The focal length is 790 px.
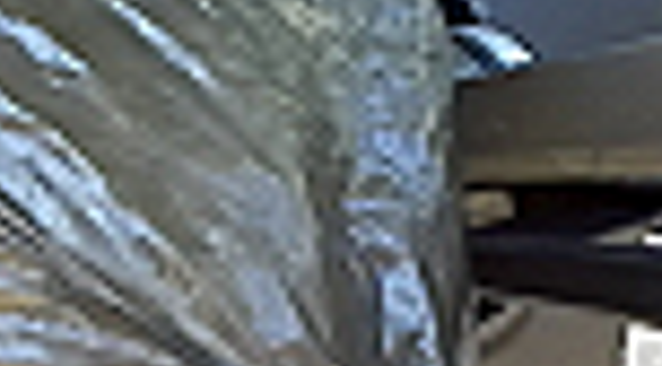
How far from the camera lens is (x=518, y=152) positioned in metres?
0.206

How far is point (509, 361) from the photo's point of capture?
0.517m

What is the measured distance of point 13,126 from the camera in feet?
0.395

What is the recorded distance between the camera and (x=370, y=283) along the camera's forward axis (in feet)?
0.441

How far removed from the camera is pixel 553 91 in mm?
211

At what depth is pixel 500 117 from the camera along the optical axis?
8.19 inches

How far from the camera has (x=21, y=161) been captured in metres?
0.118

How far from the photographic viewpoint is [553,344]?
0.536 m

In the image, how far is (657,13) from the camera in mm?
629
